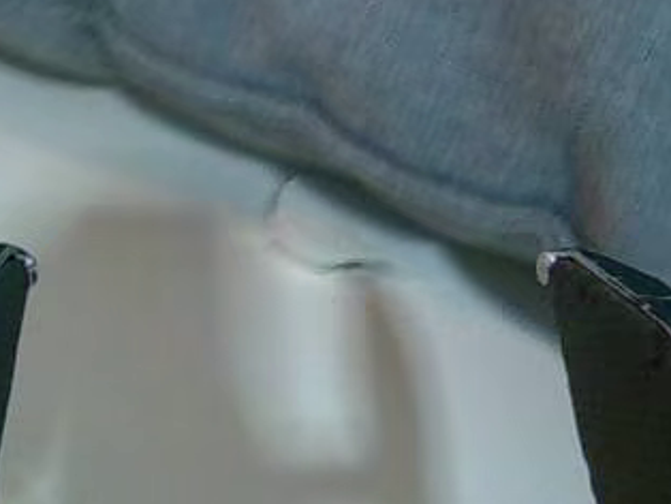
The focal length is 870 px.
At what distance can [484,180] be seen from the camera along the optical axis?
0.535ft

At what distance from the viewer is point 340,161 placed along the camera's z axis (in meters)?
0.186

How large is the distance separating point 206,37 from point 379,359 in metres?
0.094

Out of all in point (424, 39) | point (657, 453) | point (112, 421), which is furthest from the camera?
point (112, 421)

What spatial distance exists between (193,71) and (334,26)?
40 millimetres

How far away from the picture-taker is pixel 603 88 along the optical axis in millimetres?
138

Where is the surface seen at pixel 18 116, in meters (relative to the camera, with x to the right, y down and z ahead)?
(-0.094, -0.040, 0.246)

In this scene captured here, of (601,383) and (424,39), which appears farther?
(424,39)

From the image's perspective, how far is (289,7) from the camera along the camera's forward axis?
15.6 centimetres

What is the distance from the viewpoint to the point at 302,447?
20.8 centimetres

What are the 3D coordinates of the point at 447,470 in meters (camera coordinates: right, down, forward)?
(0.025, 0.050, 0.211)

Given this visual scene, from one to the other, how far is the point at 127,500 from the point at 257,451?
31 millimetres

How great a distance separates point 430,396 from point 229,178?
81mm

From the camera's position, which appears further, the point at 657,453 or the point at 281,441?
the point at 281,441

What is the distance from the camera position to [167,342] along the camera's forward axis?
21.5 centimetres

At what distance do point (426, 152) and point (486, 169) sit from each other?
11mm

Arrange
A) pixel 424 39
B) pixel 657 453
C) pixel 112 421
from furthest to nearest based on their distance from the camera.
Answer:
1. pixel 112 421
2. pixel 424 39
3. pixel 657 453

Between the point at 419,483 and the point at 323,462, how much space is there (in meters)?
0.022

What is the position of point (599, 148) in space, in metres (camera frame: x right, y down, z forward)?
(0.042, -0.017, 0.143)

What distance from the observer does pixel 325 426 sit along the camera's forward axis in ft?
0.694

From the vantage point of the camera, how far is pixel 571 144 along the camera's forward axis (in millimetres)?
148

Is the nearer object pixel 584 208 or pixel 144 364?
pixel 584 208

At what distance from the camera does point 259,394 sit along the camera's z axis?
213 mm
